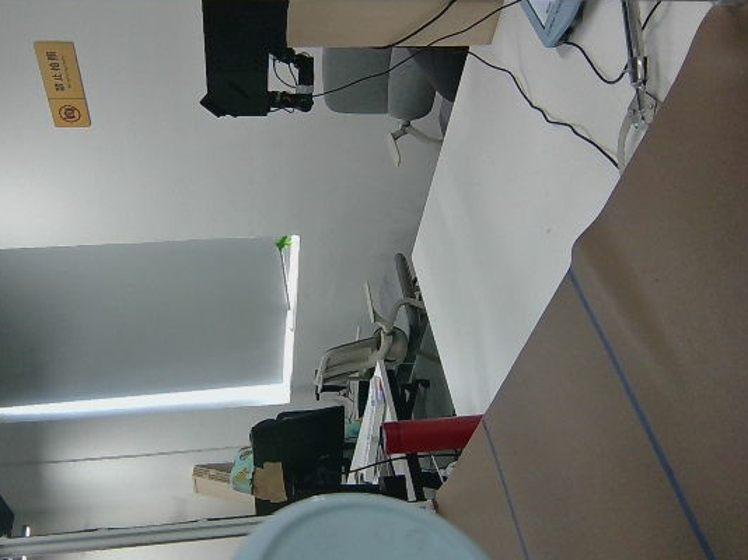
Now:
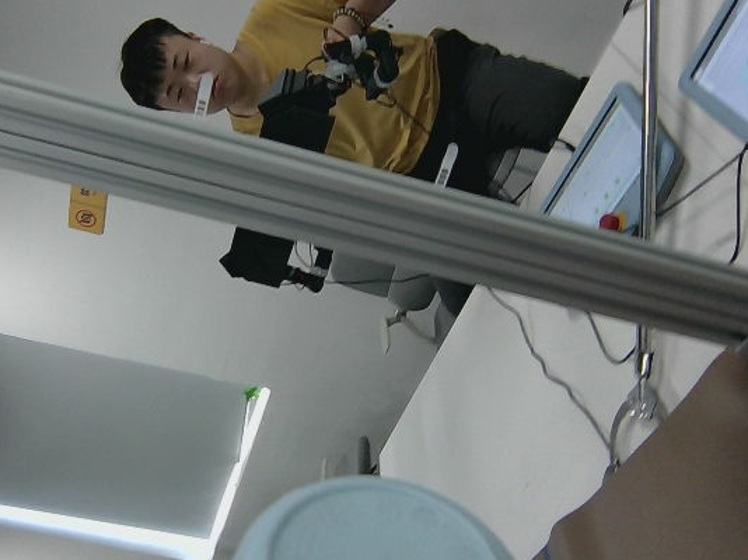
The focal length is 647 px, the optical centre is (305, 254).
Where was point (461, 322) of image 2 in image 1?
[459, 102]
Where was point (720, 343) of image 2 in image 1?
[705, 0]
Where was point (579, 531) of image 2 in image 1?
[596, 242]
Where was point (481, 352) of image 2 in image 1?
[483, 123]
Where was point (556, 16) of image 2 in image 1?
out of view
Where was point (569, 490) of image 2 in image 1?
[587, 222]
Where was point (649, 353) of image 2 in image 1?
[642, 58]
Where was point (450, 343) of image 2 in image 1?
[453, 127]
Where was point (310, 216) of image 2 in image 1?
out of view
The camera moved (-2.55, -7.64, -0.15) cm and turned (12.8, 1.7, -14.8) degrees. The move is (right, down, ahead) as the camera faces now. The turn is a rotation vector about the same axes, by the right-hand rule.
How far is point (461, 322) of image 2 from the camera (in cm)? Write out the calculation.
Same point in image 1: (459, 102)
Lens distortion: small
Without the rotation = (459, 102) rotated by (-12.8, -1.7, 14.8) degrees = (451, 289)
Shift in y = 289 − 322 = -33 px
Pixels from centre = 289 − 254 = 35 px
Depth = (focal length × move down − pixels from centre × move ahead) / shift = (647 × (-7.64) − 35 × (-0.15)) / (-33) = (-4943.08 − (-5.25)) / (-33) = -4937.83 / (-33) = 149.6 cm
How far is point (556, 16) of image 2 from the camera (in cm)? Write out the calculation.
Same point in image 1: out of view, so can't triangulate
Depth ≈ 225.2 cm
